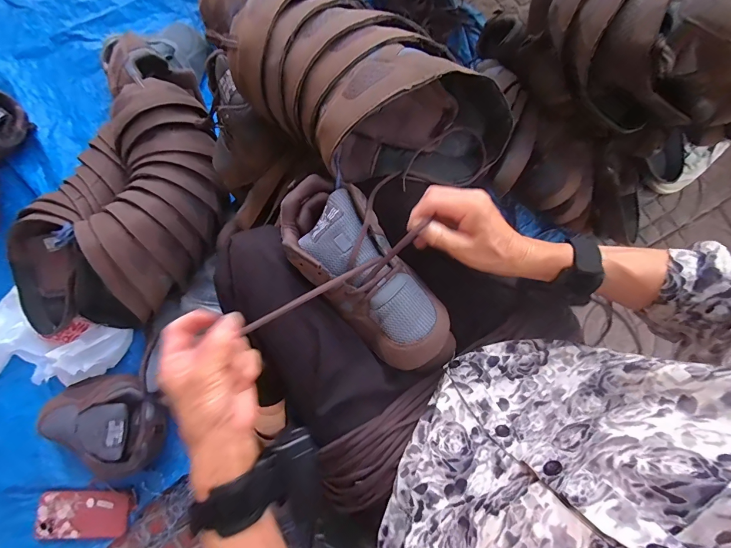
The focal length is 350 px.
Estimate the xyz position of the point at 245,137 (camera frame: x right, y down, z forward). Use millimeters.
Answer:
(-164, -186, 482)

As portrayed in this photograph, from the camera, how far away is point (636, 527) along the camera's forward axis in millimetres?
176

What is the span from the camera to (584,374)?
0.302 metres

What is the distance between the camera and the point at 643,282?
12.02 inches

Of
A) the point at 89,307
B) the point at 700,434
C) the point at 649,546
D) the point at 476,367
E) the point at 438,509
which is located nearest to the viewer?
the point at 649,546

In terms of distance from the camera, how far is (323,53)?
354 mm

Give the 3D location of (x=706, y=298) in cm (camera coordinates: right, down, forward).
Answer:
(27.5, 2.0, 28.4)

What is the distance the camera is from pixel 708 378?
0.718 ft

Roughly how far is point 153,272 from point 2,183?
0.483m

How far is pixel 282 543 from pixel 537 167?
72.3cm

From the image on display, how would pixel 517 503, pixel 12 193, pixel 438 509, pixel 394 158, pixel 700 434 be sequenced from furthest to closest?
1. pixel 12 193
2. pixel 394 158
3. pixel 438 509
4. pixel 517 503
5. pixel 700 434

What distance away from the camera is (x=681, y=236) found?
2.550ft

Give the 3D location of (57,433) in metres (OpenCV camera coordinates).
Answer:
(-0.560, 0.289, 0.639)

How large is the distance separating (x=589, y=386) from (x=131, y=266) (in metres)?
0.659

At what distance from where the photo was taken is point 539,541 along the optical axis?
0.679 ft

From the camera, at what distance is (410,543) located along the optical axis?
10.98 inches

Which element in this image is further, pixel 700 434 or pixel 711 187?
pixel 711 187

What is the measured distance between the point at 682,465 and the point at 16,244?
92.7 cm

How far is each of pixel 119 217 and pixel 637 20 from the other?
780 mm

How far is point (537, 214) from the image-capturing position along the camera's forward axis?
744 mm

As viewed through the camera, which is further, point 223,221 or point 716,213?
point 716,213

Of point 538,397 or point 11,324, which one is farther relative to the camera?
point 11,324

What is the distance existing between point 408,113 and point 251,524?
41.2cm
